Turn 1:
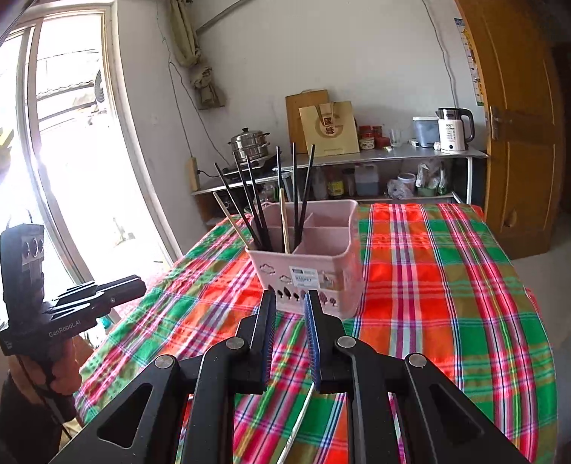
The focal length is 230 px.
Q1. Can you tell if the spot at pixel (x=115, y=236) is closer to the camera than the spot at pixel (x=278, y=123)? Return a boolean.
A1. False

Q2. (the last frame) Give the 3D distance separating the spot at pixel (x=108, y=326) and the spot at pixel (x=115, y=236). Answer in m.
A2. About 2.63m, straight-line.

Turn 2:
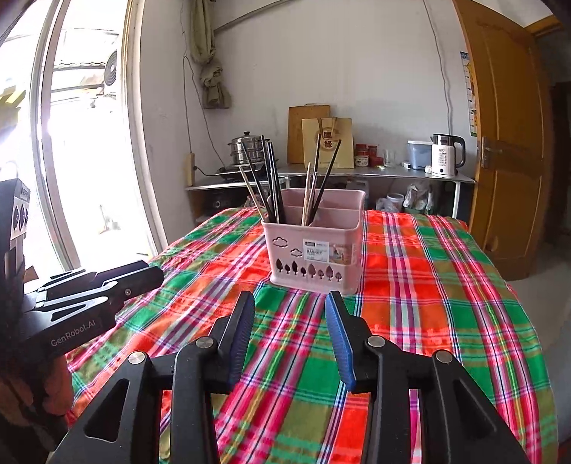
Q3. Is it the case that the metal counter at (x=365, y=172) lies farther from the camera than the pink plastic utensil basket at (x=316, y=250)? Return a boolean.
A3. True

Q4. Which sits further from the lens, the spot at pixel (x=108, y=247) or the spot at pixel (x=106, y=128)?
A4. The spot at pixel (x=108, y=247) sits farther back.

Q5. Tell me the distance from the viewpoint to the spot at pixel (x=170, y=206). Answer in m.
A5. Maybe 1.42m.

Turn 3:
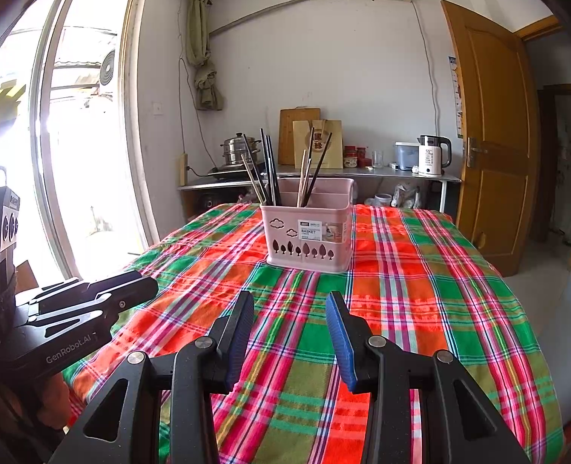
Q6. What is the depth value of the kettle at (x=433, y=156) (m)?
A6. 1.05m, roughly.

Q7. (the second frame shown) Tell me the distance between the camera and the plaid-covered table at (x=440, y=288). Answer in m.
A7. Roughly 0.30m from the viewpoint.

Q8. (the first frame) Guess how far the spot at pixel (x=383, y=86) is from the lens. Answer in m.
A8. It's about 1.21m away.

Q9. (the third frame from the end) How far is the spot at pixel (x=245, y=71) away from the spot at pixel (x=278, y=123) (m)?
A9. roughly 0.52m

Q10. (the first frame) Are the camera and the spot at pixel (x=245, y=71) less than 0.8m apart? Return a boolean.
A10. False

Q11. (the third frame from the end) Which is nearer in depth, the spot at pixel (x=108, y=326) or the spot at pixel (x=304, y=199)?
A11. The spot at pixel (x=304, y=199), it seems.

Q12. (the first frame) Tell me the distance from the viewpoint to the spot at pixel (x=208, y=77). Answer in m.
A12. The spot at pixel (x=208, y=77) sits about 1.45m away.

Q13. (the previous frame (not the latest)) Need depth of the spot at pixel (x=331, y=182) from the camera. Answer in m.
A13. Roughly 1.58m from the viewpoint.

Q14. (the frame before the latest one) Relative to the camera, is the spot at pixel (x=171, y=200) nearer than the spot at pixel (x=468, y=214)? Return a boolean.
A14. False

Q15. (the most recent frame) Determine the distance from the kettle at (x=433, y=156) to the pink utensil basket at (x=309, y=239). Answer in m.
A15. Straight line: 1.12m.

